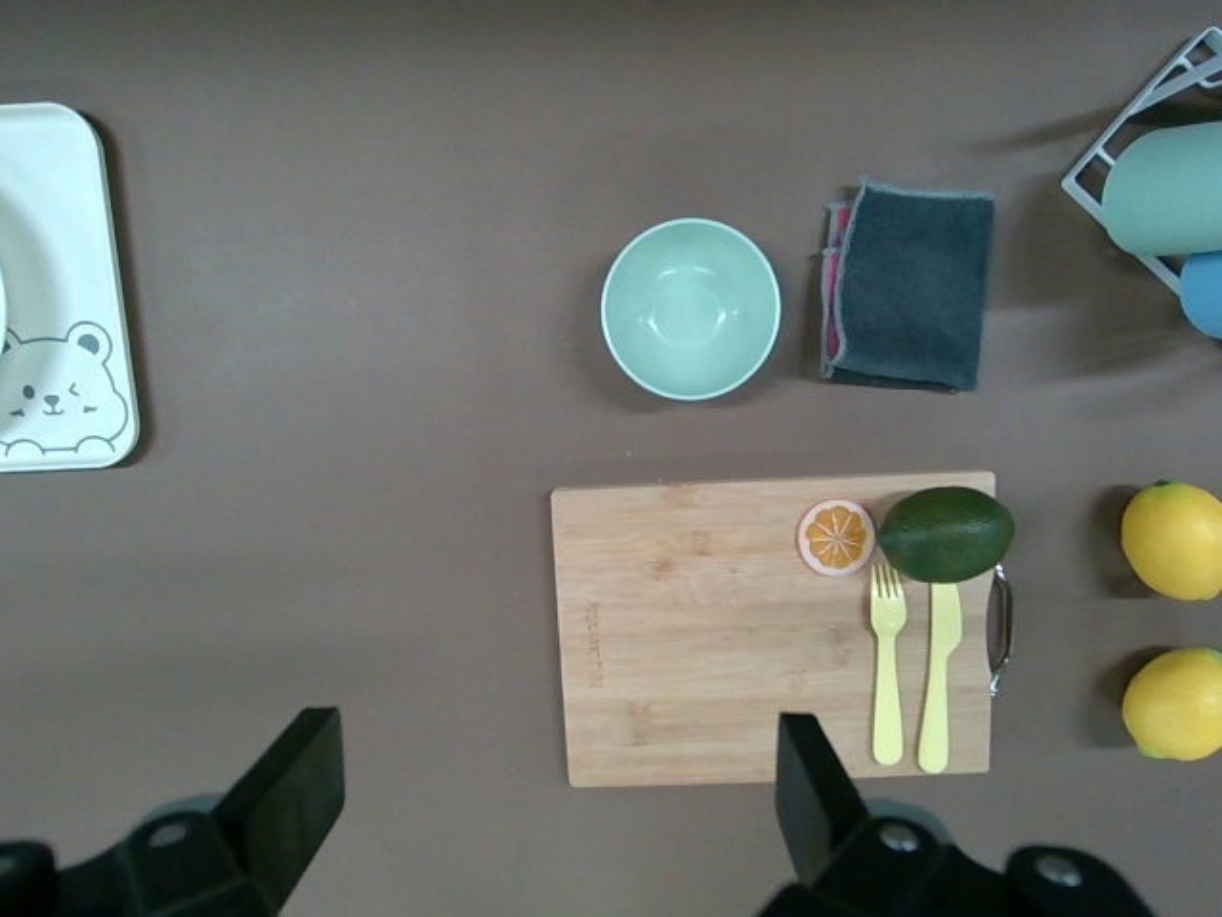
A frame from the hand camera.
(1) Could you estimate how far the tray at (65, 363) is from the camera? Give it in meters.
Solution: 0.568 meters, roughly.
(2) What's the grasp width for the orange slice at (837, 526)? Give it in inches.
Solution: I'd put it at 2.2 inches.
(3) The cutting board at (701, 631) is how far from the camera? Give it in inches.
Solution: Maybe 22.4 inches.
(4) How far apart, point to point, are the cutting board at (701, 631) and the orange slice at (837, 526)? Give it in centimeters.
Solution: Looks like 13.0 centimeters.
